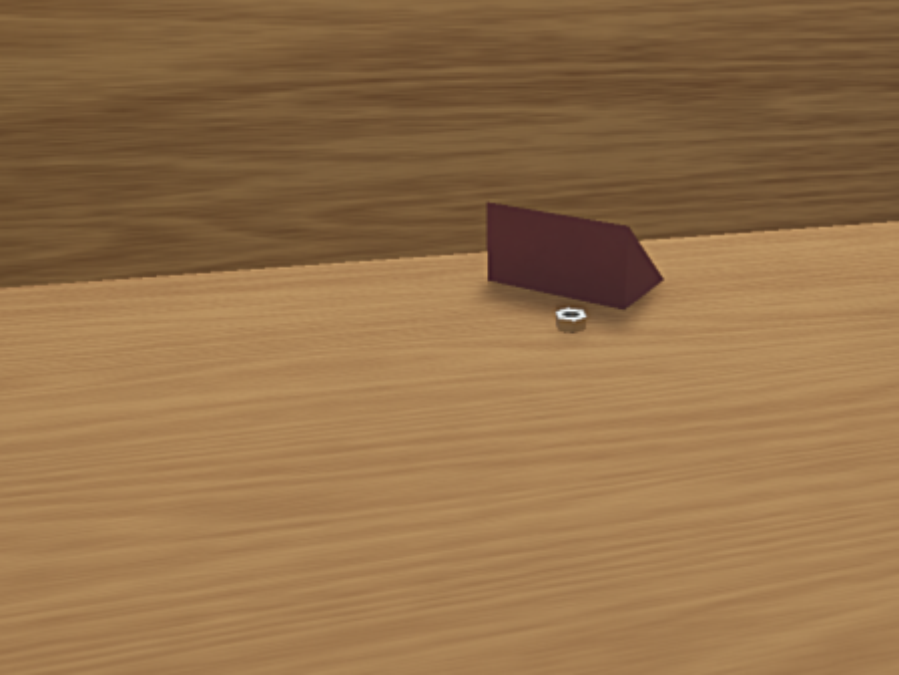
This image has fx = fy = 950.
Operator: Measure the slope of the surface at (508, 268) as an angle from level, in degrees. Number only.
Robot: 90
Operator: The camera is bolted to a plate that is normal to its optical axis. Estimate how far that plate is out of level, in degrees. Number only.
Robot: 66
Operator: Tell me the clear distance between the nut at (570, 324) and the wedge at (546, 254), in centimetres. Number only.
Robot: 2.7
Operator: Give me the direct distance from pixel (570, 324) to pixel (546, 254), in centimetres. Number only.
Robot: 5.5
